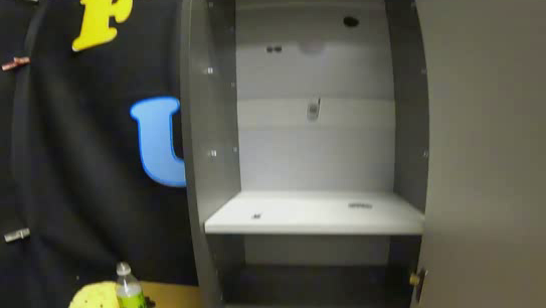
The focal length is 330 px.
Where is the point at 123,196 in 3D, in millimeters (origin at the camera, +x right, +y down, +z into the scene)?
(-418, 114, 853)

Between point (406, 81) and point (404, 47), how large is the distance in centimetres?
7.7

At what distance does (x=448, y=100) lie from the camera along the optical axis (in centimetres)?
36.0

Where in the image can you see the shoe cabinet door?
[535,175]

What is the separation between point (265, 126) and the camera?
2.400 ft

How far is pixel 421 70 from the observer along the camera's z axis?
47.8cm

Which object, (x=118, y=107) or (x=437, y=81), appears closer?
(x=437, y=81)

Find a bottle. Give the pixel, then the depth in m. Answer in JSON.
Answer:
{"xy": [133, 304], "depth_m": 0.561}

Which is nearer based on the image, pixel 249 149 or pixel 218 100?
pixel 218 100

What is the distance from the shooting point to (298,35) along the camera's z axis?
0.71 meters

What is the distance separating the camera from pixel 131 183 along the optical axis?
86.0cm

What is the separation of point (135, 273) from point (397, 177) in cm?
78.0

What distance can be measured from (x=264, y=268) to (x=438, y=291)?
428 mm

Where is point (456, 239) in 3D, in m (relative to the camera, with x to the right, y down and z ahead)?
(0.211, 0.098, 0.325)

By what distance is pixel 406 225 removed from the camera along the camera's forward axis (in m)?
0.44

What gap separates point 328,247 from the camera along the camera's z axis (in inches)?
26.98

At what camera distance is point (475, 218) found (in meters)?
0.29

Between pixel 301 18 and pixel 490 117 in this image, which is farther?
pixel 301 18

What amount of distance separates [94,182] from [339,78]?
0.70 metres
